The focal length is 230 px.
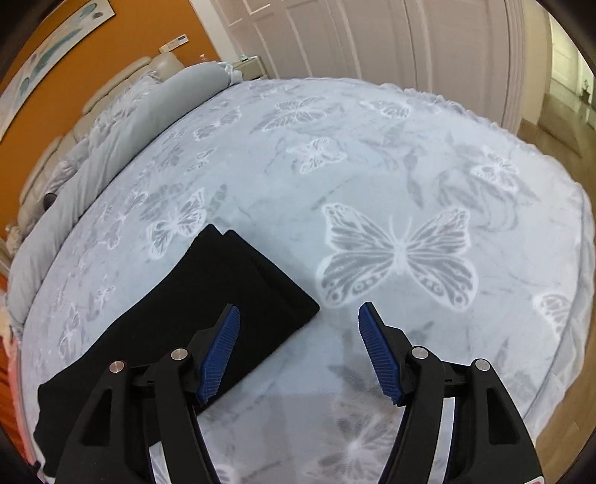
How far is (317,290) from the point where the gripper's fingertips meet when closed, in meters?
0.042

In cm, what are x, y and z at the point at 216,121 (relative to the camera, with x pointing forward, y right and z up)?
(45.5, -19.3, 30.3)

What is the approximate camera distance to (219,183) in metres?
0.288

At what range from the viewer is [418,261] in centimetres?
15.6

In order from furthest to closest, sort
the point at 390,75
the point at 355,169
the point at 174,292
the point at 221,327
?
the point at 390,75, the point at 355,169, the point at 174,292, the point at 221,327

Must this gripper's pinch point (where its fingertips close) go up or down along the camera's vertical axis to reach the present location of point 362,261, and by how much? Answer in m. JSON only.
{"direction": "up", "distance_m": 0.028}

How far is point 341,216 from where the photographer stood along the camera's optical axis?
0.198m

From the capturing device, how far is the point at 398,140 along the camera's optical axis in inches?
9.10

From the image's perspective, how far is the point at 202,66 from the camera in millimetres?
580

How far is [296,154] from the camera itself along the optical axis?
267 mm

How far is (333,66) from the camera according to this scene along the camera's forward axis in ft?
3.318

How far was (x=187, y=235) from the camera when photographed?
0.251 meters

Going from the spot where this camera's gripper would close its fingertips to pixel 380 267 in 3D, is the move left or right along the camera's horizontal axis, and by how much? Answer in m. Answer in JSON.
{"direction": "right", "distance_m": 0.059}

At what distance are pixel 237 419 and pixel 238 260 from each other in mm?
126

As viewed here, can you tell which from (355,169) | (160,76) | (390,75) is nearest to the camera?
(355,169)

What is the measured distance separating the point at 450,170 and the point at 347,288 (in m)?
0.162

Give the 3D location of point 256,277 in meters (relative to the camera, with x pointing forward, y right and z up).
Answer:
(0.171, -0.032, -0.020)

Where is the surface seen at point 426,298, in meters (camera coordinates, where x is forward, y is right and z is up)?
(0.140, 0.088, -0.033)

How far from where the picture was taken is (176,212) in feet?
0.949

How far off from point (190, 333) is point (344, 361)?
125mm

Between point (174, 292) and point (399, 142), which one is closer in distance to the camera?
point (174, 292)

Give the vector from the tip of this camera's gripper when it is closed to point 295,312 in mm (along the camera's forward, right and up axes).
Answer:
(27, -4, -6)

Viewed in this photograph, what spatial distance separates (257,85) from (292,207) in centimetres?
56.8

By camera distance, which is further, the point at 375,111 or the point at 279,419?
the point at 375,111

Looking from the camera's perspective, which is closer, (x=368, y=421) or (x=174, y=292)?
(x=368, y=421)

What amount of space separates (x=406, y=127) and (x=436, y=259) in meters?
0.189
